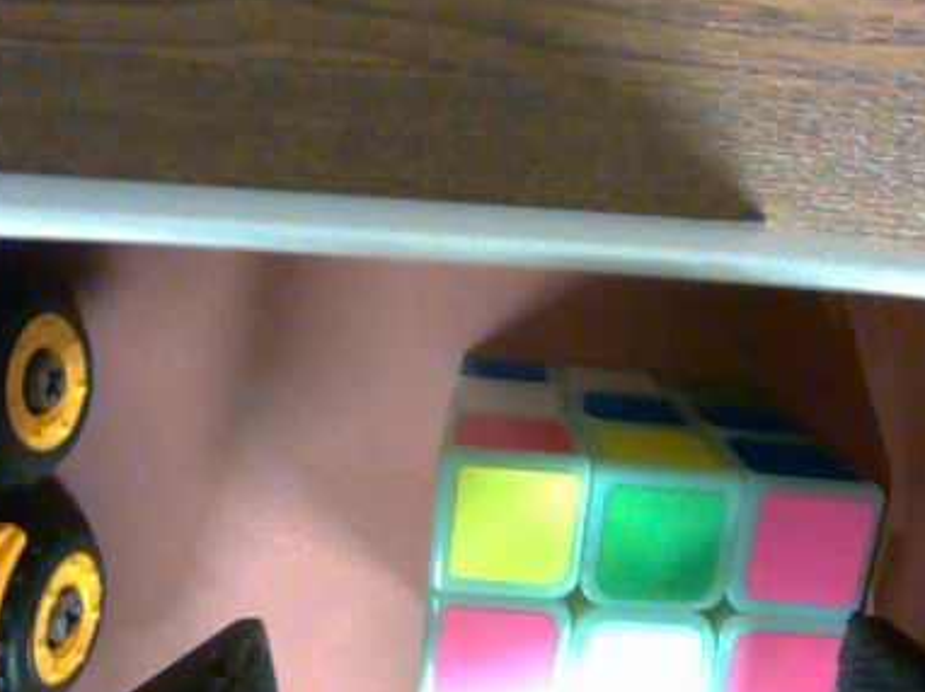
Would the claim 'the yellow disc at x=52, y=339 sits to the left of the multicoloured puzzle cube at x=655, y=538 from the camera's view' be accurate?
Options: yes | no
=> yes
Suppose each object is pasted where the other one was. Is the yellow disc now to the right or left of the multicoloured puzzle cube at x=655, y=538?
Options: right | left
=> right
If you read the image row by row starting at the bottom edge, which of the yellow disc or the multicoloured puzzle cube at x=655, y=538 comes up first?
Options: the yellow disc | the multicoloured puzzle cube
=> the multicoloured puzzle cube
